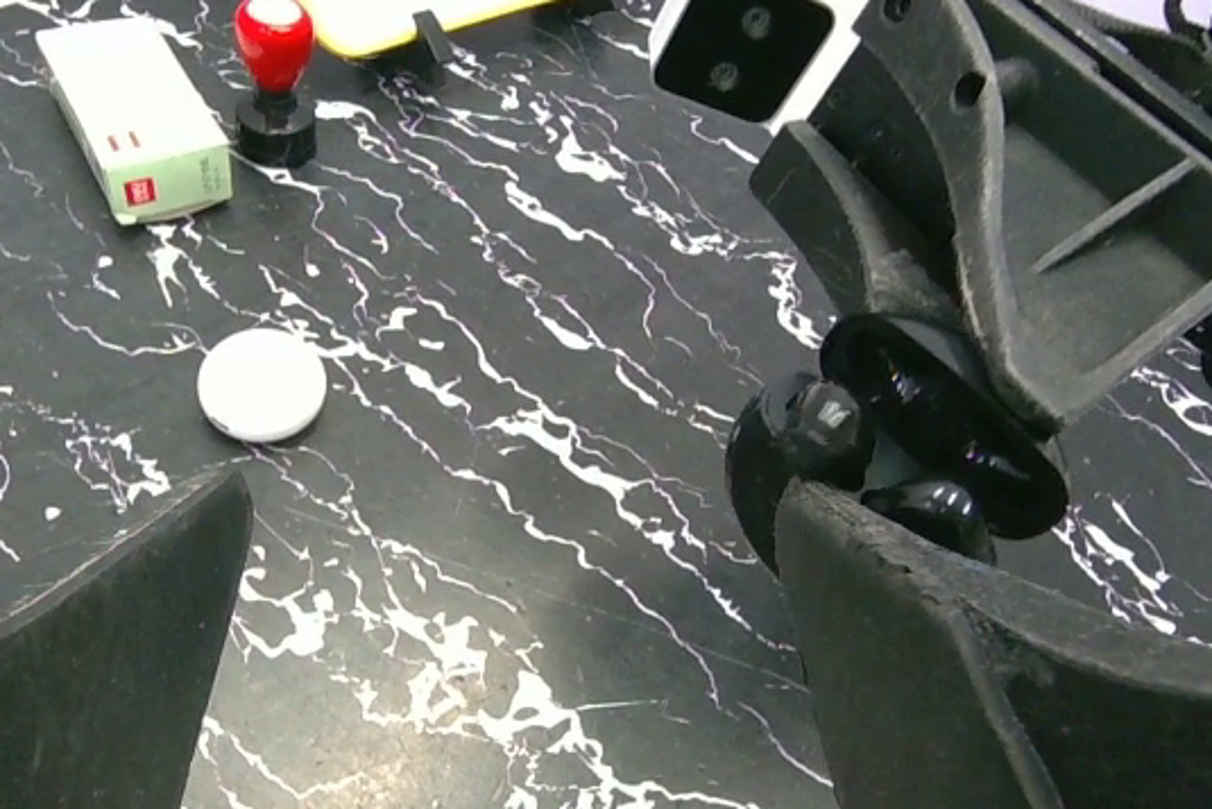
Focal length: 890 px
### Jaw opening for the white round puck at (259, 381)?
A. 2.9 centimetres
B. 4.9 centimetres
B

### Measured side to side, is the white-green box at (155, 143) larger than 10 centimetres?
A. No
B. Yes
A

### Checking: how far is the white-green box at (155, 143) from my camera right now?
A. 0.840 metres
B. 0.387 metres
B

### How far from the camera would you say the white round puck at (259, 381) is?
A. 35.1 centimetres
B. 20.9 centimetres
A

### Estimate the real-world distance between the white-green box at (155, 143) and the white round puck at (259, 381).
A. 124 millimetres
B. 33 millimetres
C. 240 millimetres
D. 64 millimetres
A

